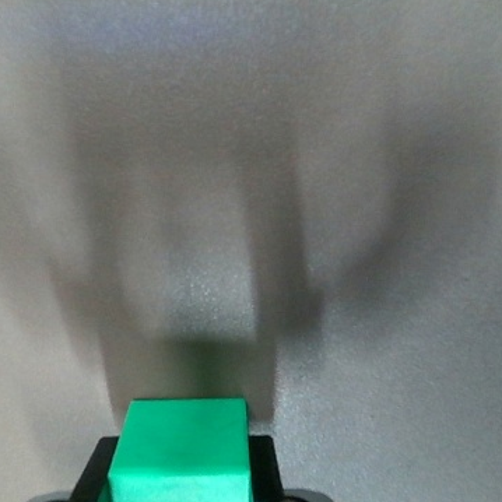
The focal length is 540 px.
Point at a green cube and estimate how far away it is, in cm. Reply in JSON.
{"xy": [179, 473], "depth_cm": 12.6}
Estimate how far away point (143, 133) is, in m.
0.13
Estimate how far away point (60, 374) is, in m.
0.16
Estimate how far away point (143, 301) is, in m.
0.15
